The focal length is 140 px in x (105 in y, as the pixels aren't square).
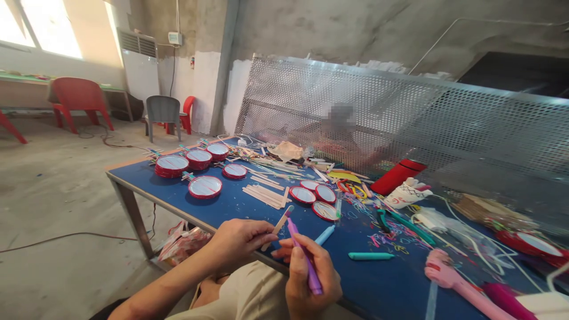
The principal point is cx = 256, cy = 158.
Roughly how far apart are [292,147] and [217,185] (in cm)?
42.9

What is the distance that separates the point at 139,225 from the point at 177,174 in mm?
424

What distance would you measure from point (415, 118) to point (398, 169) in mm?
1268

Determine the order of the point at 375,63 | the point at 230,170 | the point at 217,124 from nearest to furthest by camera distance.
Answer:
the point at 230,170, the point at 375,63, the point at 217,124

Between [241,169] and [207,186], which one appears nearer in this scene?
[207,186]

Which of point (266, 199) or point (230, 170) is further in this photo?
point (230, 170)

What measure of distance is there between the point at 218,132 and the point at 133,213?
2471 millimetres

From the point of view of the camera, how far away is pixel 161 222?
1068 millimetres

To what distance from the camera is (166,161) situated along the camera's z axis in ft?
1.163

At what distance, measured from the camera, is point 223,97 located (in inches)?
94.89

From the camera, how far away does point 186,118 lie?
2.396 meters

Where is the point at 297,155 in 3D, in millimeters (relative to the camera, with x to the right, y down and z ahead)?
(179, -18, 614)

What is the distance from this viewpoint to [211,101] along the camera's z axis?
2270 mm

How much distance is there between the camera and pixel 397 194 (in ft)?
1.540

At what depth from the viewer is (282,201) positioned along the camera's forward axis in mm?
365

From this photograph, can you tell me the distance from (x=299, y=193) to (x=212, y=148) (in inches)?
12.90

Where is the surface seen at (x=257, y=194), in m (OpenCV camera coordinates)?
(0.000, 0.126, 0.373)

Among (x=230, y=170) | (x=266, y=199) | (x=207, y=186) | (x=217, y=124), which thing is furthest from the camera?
(x=217, y=124)

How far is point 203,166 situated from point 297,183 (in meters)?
0.308

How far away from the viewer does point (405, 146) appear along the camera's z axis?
48.49 inches

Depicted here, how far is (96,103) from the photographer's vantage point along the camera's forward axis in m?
1.641

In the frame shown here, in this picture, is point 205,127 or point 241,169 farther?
point 205,127

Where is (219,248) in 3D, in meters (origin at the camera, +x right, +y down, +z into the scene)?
(-0.052, 0.167, 0.197)
